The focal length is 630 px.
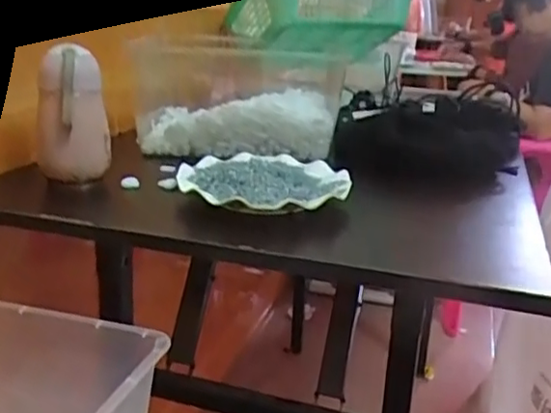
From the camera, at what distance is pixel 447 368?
66.09 inches

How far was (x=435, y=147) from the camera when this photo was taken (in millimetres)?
897

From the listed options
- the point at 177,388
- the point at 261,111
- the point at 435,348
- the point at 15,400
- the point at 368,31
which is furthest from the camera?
the point at 435,348

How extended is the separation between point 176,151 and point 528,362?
710mm

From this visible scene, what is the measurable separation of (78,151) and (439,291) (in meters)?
0.40

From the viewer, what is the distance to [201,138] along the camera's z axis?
86.4 centimetres

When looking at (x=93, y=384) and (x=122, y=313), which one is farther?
(x=122, y=313)

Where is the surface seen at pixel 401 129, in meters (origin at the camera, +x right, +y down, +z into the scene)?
(0.183, -0.111, 0.916)

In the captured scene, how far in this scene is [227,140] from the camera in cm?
86.8

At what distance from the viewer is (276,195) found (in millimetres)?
643

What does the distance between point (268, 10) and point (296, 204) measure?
0.60 meters

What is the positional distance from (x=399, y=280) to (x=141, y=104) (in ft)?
2.64

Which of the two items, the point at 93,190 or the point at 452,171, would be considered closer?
the point at 93,190

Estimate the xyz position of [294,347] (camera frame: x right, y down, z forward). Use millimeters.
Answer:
(56, 414, 1852)

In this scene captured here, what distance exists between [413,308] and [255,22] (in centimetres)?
77.6

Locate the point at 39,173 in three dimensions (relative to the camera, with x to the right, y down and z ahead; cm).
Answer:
(-26.1, -3.7, 70.3)

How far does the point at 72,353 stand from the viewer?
2.288 ft

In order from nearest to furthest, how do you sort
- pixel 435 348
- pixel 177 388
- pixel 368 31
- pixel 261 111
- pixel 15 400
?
pixel 15 400
pixel 177 388
pixel 261 111
pixel 368 31
pixel 435 348

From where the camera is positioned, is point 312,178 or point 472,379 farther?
point 472,379

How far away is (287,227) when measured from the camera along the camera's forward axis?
662 millimetres

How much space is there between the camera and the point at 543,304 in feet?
1.59

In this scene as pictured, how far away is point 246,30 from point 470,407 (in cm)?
89.4

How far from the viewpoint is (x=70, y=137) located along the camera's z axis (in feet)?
2.20
